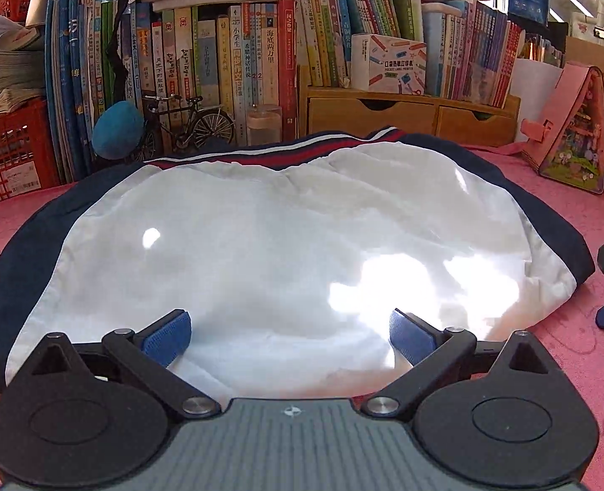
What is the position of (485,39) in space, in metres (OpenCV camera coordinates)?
(0.384, -0.419, 0.460)

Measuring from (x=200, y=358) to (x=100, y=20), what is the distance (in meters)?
0.44

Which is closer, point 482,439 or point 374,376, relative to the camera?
point 482,439

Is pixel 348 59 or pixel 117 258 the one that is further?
pixel 348 59

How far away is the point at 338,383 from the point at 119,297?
12.2cm

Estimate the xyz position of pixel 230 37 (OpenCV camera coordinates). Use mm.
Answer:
(-101, -301, 374)

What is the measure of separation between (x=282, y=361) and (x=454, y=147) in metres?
0.29

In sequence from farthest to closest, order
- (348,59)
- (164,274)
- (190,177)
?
(348,59) > (190,177) > (164,274)

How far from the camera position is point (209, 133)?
0.42m

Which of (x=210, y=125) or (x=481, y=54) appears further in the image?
(x=481, y=54)

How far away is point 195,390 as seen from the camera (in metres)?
0.07

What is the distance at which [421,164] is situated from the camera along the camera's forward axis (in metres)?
0.27

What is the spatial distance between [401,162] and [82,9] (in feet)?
1.44

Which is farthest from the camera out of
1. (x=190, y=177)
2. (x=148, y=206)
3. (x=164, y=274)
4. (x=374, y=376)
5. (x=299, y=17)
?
(x=299, y=17)

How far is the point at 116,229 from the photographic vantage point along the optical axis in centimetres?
18.2

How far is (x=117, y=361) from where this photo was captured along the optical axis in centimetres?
7.3

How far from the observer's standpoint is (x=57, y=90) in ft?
0.92

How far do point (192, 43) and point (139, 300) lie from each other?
1.253ft

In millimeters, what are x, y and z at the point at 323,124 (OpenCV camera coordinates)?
(33, -180, 445)

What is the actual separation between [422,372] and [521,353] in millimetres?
41

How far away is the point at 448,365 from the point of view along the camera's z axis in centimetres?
7.4

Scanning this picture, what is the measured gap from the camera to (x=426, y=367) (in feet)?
0.24

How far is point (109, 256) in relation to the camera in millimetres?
169
